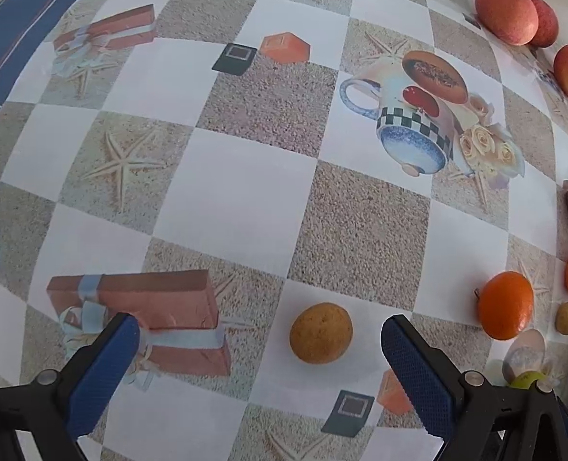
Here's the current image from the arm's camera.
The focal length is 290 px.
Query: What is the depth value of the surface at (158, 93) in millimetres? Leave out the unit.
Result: 142
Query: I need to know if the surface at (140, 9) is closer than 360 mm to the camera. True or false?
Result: true
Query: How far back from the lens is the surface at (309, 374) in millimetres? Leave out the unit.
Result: 122
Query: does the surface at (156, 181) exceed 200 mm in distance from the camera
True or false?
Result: false
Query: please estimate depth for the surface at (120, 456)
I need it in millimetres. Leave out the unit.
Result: 103
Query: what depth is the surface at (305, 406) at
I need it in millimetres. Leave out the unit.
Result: 118
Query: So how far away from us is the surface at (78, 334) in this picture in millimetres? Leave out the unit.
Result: 114
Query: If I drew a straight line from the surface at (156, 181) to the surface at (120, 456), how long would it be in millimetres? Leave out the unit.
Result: 151
